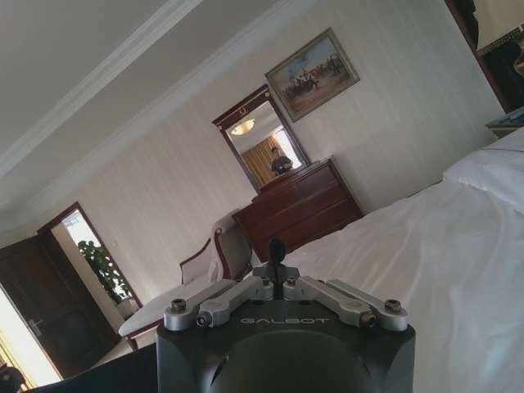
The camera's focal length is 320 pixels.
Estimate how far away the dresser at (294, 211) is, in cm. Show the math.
Real span ≈ 112.0 cm
Edges: (248, 237), (344, 184)
Span in the image = √((344 - 248)² + (237 - 184)²) = 110 px
Distance from the camera = focal length × real span / span in the image = 320 × 112.0 / 110 = 325.8 cm
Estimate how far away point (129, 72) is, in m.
2.915
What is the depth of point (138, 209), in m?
4.216
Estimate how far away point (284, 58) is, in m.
3.384
